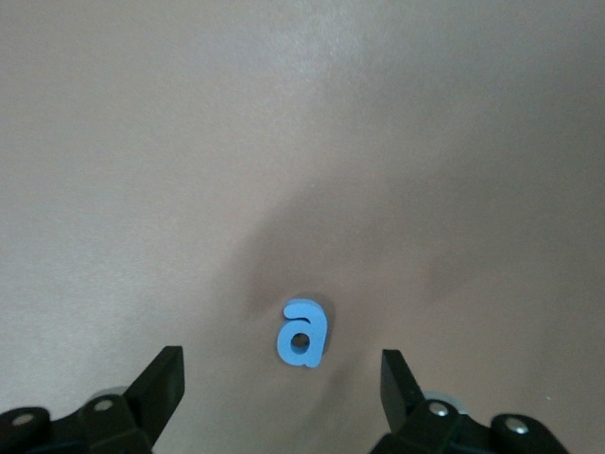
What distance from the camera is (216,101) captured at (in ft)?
0.578

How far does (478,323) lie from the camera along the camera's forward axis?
197 mm

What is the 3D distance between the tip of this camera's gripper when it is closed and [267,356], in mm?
31

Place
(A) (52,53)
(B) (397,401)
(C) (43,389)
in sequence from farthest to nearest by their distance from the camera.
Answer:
(C) (43,389), (A) (52,53), (B) (397,401)

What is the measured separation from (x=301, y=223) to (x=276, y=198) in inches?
0.70

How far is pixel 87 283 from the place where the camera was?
7.25 inches

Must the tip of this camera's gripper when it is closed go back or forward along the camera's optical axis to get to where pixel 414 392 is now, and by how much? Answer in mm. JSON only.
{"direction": "back", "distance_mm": 46}

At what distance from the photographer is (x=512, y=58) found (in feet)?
0.591

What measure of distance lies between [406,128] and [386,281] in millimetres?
78

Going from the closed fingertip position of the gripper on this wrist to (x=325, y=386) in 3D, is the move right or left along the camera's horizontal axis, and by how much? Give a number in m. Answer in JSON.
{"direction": "right", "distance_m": 0.021}

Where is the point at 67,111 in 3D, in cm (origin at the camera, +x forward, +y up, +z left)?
(17.3, 5.7, 11.4)

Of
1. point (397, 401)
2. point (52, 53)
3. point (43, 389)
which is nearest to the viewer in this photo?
point (397, 401)

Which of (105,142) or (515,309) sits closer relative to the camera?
(105,142)

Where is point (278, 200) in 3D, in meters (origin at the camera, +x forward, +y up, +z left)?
(0.183, 0.015, 0.013)

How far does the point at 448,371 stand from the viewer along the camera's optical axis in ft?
0.654

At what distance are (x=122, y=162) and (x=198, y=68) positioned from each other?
0.058 metres

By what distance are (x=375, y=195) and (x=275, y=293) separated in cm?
7.2

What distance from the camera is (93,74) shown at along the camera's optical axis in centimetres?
17.2

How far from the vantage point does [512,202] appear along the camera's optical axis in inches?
7.46

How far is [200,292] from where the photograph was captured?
187 mm

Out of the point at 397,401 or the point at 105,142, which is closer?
the point at 397,401

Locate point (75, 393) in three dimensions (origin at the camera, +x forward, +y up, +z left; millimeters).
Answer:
(191, -86, 121)

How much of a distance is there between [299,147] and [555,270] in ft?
0.497

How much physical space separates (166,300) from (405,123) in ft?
0.492

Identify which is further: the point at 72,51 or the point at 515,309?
the point at 515,309

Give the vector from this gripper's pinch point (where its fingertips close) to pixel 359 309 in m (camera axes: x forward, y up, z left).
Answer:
(0.028, 0.021, -0.039)

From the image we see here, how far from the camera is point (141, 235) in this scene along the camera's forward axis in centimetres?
18.2
